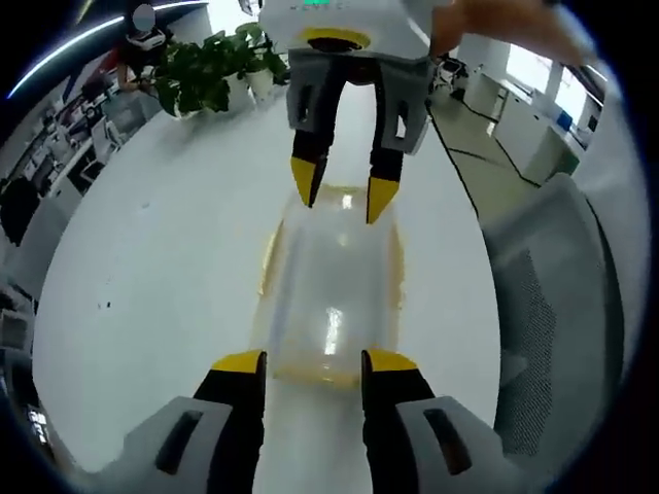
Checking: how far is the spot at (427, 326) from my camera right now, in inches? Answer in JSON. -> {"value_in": 8.3}
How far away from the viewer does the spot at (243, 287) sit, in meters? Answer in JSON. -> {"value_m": 0.244}
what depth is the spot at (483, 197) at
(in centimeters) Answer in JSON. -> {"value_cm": 141.1}
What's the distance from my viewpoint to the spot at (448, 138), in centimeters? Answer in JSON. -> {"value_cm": 184.3}
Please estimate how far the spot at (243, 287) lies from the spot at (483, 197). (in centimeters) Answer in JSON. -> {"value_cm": 188.8}
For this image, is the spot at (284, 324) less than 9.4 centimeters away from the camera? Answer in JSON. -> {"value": false}
